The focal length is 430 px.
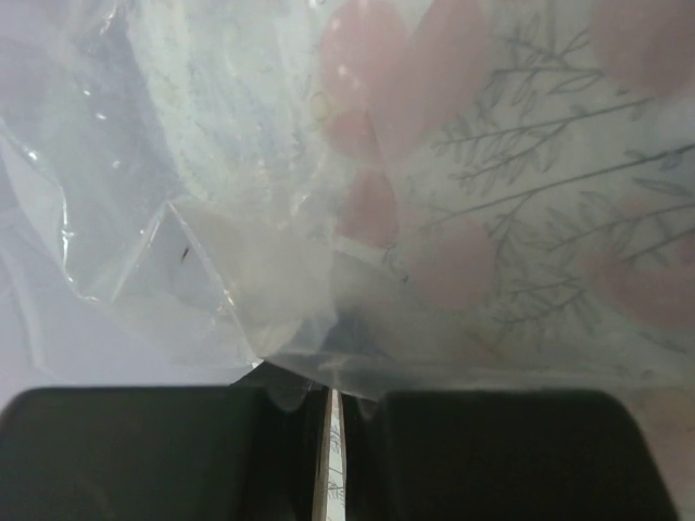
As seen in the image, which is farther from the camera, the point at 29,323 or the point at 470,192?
the point at 29,323

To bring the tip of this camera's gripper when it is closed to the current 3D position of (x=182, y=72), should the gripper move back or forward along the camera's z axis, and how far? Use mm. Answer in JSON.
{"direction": "forward", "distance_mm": 28}

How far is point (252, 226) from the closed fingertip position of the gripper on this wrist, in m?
0.06

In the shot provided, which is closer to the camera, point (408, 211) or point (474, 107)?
point (474, 107)

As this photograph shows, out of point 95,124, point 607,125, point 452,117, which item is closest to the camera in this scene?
point 607,125

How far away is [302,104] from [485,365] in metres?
0.09

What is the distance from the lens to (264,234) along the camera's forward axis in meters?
0.18

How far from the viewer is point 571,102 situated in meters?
0.07

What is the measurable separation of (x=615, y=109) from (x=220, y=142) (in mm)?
143

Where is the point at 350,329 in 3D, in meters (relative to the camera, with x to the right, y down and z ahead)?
(0.003, 0.018, 0.118)

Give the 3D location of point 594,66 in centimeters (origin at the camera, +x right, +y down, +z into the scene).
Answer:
(4.3, -3.3, 7.1)

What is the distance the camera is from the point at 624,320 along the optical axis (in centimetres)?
8.2

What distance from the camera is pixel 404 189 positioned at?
0.11 m

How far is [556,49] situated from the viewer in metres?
0.07

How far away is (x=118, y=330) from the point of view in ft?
0.80

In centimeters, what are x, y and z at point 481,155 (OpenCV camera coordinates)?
(3.1, -2.4, 9.2)

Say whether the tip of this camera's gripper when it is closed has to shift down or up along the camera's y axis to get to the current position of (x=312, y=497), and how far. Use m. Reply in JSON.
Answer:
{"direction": "down", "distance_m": 0.020}

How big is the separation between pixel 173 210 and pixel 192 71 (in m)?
0.08

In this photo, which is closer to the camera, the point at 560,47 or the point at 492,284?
the point at 560,47

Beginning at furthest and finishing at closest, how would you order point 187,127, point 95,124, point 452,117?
point 95,124
point 187,127
point 452,117

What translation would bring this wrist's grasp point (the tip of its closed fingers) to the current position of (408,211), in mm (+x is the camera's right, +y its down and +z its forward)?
(20, -32, -36)

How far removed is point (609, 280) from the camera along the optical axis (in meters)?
0.08

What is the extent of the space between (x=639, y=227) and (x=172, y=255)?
21.0 centimetres

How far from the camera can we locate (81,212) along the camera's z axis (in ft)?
0.80

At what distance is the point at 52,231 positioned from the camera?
0.800 feet

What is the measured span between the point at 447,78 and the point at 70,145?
0.770 feet
